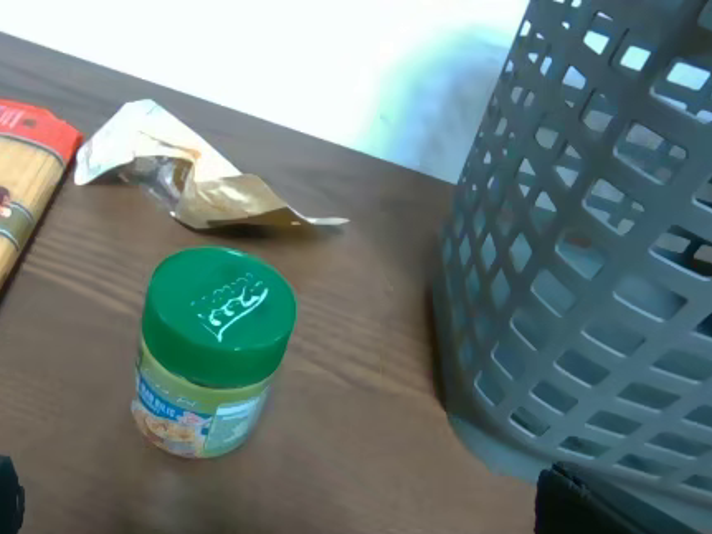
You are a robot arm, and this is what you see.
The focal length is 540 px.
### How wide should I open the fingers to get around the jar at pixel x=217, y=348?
0.060 metres

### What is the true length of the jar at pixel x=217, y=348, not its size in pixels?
0.102 metres

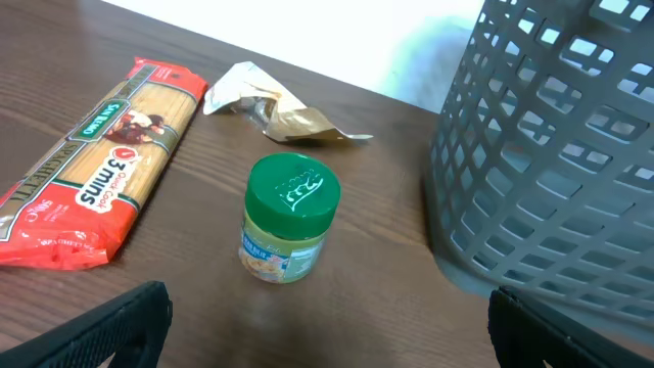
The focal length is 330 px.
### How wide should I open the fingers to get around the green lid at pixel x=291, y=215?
0.060 metres

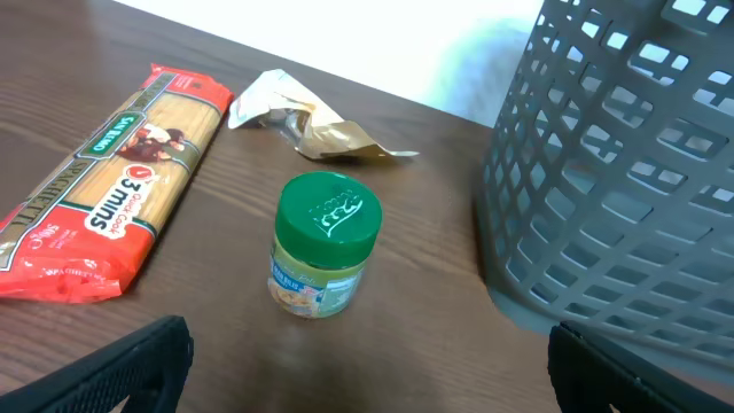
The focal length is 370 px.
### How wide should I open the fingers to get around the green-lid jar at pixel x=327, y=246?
0.059 metres

